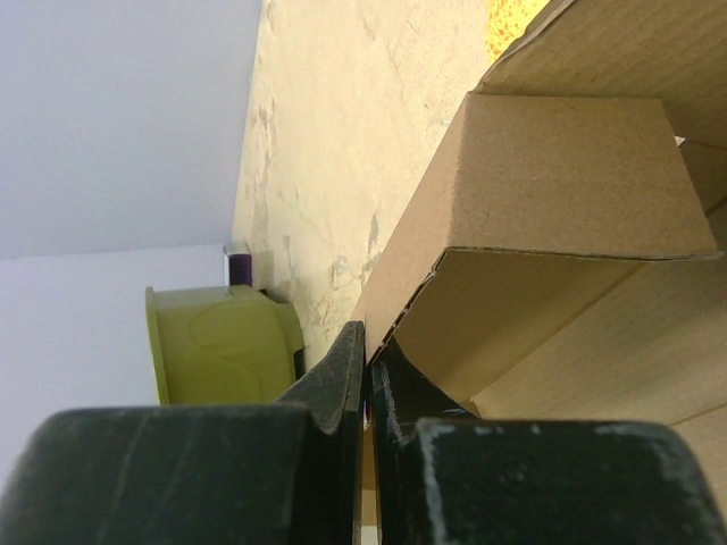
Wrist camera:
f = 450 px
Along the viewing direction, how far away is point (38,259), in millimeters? Approximately 808 mm
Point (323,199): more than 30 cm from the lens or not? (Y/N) Y
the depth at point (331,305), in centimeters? Approximately 44.7 cm
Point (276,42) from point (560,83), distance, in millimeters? Approximately 487 mm
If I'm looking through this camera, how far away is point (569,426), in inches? Approximately 1.3 in
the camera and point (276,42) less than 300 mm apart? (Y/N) N
